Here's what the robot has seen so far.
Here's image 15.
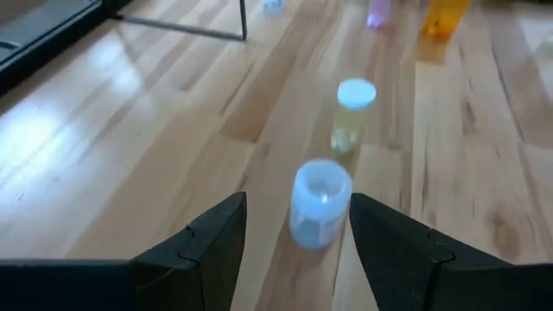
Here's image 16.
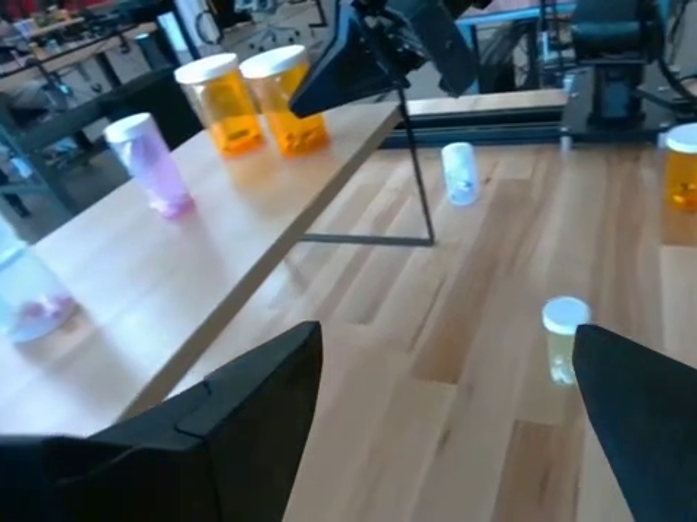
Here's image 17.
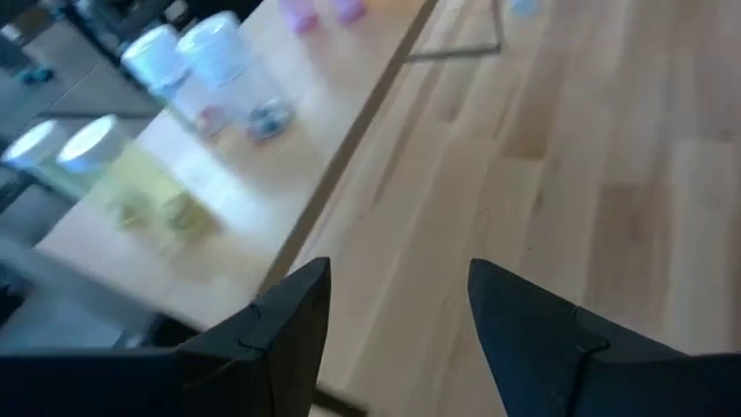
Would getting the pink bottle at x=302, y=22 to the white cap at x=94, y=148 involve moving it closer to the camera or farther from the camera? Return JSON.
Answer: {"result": "closer"}
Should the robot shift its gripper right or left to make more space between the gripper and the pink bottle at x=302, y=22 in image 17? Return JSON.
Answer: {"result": "right"}
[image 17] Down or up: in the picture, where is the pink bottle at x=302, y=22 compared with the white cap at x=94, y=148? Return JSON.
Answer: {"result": "up"}
